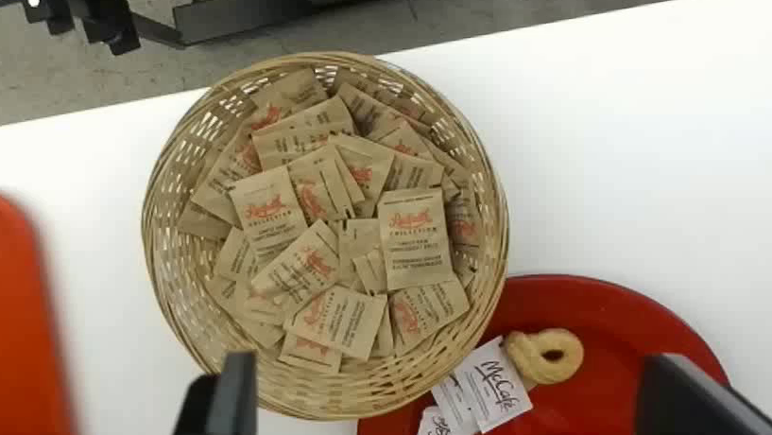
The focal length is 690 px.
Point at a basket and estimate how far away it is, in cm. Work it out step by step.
Location: (376, 385)
Edge pixels: (170, 138), (483, 328)
Apparent span = sqrt((483 - 170)^2 + (328 - 138)^2) = 366 px
Physical span: about 22.6 cm
Depth = focal length * physical span / apparent span = 690 * 22.6 / 366 = 42.6 cm
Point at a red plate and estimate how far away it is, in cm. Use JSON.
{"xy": [625, 325], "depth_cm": 48.5}
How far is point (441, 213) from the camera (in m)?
0.43
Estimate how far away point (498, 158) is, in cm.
47.0
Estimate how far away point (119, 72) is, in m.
1.40
